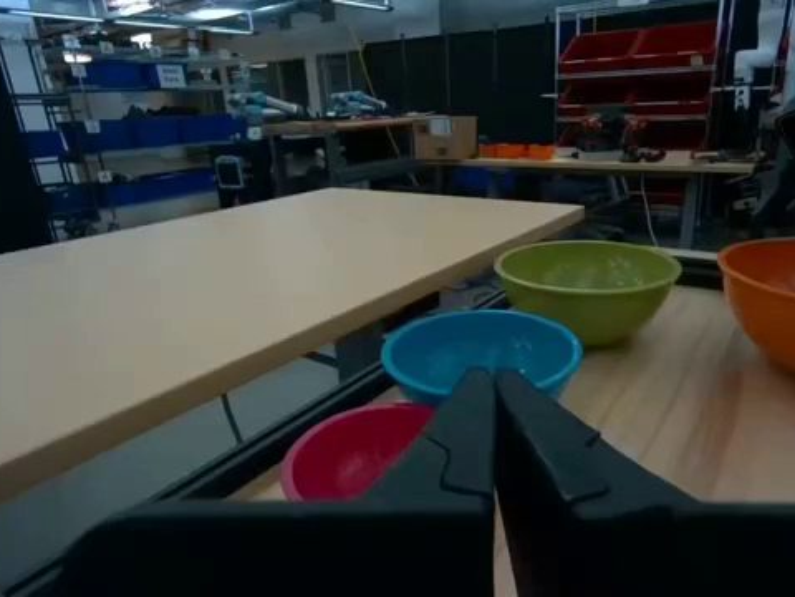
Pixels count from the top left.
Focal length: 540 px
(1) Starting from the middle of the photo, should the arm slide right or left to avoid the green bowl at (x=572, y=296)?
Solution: left
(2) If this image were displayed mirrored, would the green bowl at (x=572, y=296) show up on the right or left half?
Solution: left
